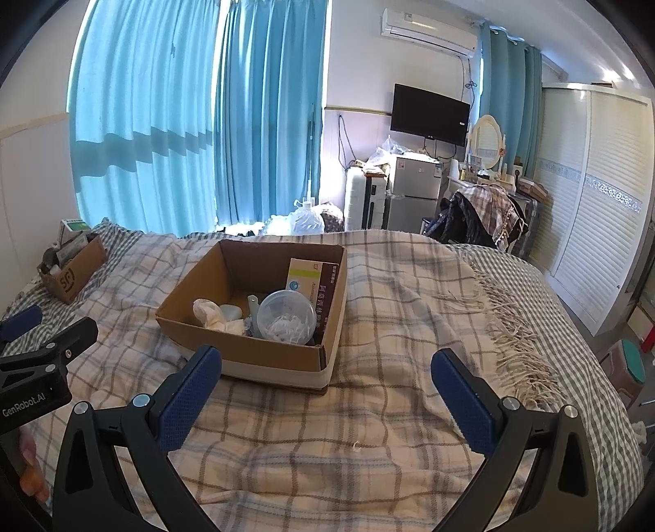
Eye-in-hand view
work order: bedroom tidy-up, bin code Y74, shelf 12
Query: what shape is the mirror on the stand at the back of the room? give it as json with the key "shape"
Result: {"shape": "oval"}
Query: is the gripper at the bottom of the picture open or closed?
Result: the gripper is open.
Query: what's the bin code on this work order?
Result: the bin code is Y74.
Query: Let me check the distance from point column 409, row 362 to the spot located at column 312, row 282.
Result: 17.9 cm
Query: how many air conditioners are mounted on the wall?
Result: there is one air conditioner on the wall.
